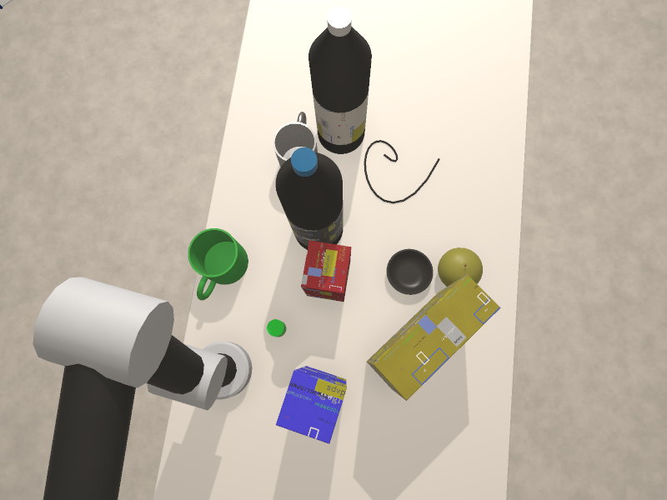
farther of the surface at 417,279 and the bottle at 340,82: the surface at 417,279
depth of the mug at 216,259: 33.0 inches
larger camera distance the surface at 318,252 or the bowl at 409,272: the bowl at 409,272
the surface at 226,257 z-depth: 33.0 inches
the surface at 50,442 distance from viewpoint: 60.7 inches
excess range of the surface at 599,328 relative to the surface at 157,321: 47.4 inches
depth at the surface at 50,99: 70.9 inches
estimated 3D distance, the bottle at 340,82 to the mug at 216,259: 14.8 inches
